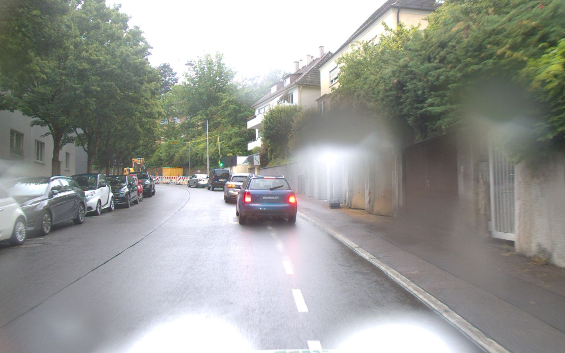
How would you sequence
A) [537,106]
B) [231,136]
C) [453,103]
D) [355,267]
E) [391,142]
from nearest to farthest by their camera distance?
[537,106] → [355,267] → [453,103] → [391,142] → [231,136]

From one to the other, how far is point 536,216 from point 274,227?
747cm

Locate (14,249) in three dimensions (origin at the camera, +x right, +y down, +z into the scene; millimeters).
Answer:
(-5914, 1557, 10309)

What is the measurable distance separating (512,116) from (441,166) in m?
4.21

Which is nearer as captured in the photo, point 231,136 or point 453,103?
point 453,103

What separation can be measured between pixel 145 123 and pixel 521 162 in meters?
28.4

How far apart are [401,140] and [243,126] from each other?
57.6 metres

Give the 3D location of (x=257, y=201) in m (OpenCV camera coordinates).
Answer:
(-0.84, 0.75, 13.41)

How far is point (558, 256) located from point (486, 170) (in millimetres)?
2678

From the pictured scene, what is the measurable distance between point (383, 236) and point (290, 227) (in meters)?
3.65

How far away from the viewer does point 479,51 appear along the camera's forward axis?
8.71 meters

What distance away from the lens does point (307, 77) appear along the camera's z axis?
5306 cm

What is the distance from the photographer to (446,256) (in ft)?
26.9

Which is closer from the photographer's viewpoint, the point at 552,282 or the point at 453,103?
the point at 552,282

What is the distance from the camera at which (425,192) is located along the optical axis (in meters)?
12.4

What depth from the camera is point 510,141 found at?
7.52 meters

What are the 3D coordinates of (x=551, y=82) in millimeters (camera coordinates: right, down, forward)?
(3472, -1135, 6231)

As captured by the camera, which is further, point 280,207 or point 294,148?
point 294,148

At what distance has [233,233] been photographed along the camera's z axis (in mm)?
11953

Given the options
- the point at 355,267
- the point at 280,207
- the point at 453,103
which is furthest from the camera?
the point at 280,207

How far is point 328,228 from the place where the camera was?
13.2 metres

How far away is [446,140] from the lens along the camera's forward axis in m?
11.1

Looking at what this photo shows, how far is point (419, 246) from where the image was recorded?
9399 millimetres
